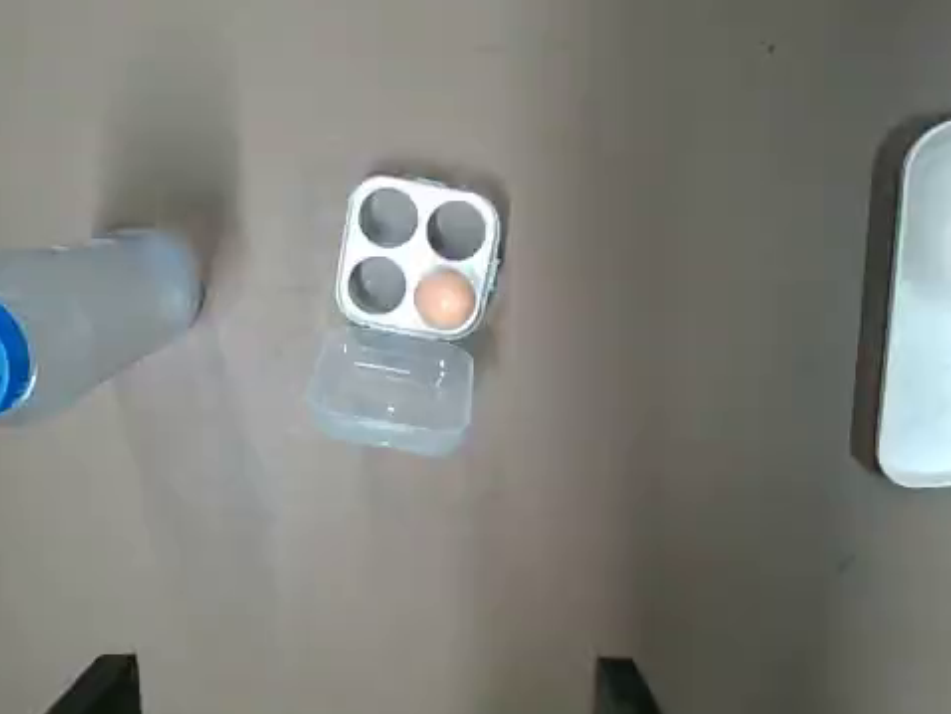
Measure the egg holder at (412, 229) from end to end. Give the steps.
Physical size ≈ 10.9 cm
Edge pixels: (341, 244), (495, 271)
Size in the image = sqrt((495 - 341)^2 + (271 - 244)^2) = 156 px
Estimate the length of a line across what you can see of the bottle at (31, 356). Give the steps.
Physical size ≈ 8.5 cm
Edge pixels: (15, 251), (41, 416)
Size in the image = sqrt((41 - 15)^2 + (416 - 251)^2) = 167 px
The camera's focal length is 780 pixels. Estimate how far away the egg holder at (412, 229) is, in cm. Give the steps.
Distance = focal length * physical size / size in the image = 780 * 10.9 / 156 = 54.5 cm
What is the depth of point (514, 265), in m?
0.562
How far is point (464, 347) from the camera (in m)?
0.580
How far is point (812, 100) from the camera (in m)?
0.523
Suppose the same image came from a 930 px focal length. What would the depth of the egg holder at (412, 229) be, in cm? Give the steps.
Distance = focal length * physical size / size in the image = 930 * 10.9 / 156 = 65.0 cm
